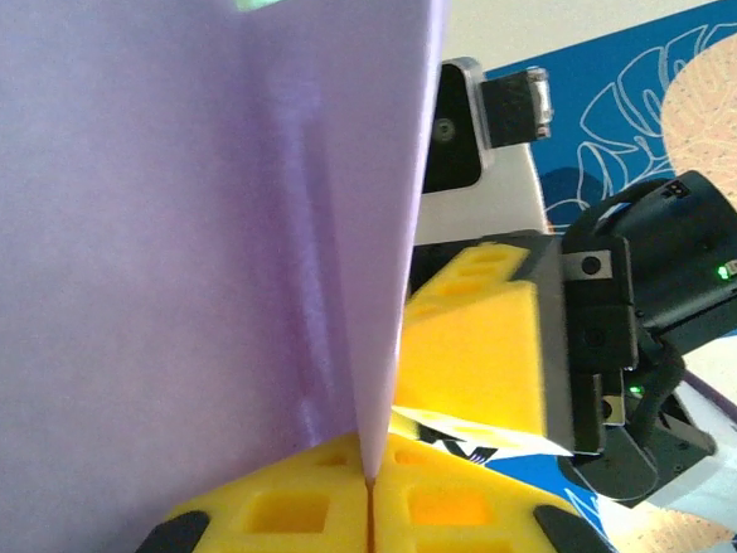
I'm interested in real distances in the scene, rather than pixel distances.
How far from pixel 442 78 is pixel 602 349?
10.0 cm

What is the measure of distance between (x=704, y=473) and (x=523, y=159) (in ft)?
0.682

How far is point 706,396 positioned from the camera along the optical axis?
0.995 feet

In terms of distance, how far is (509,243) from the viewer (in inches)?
5.71

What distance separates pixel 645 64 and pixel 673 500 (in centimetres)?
54.8

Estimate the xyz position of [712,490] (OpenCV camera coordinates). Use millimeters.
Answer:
(185, 115, 268)

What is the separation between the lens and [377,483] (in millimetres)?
71

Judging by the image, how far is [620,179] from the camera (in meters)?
0.637

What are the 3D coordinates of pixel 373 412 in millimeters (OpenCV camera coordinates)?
(1, 22, 79)

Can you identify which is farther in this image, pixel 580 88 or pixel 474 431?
pixel 580 88

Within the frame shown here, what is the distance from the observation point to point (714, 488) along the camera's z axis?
0.266 m

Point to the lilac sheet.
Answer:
(173, 248)

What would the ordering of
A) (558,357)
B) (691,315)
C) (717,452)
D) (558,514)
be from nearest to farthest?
(558,514) → (558,357) → (691,315) → (717,452)

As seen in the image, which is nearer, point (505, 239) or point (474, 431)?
point (474, 431)

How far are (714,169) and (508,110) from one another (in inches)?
23.19

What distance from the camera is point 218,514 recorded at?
0.206 feet

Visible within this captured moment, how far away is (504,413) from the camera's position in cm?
10.2

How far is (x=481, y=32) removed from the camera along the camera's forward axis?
0.649 metres
